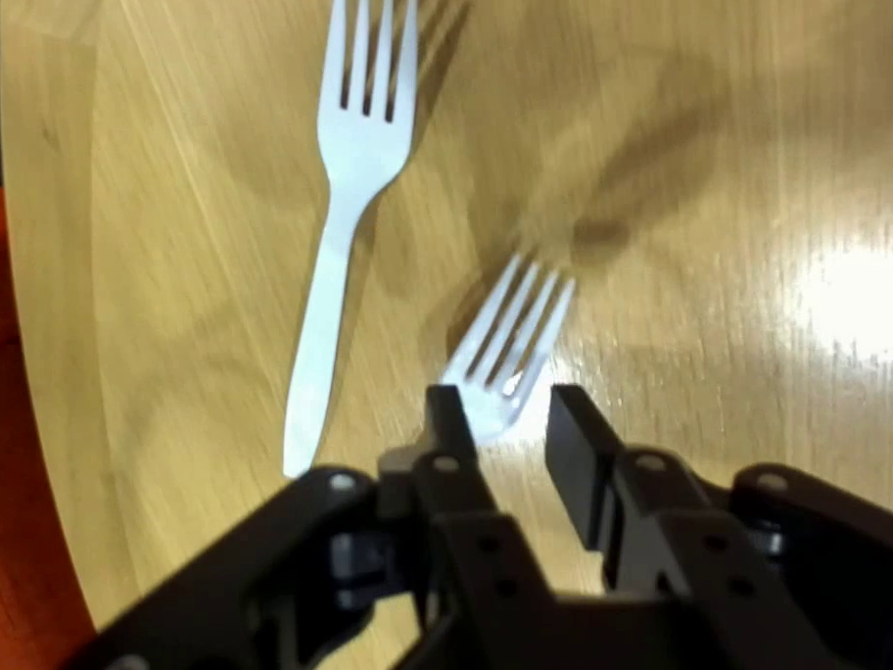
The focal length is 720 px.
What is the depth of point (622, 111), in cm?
16.8
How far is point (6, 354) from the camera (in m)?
0.520
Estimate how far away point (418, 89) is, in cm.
17.7
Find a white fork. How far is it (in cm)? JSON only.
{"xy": [493, 405], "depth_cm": 20.9}
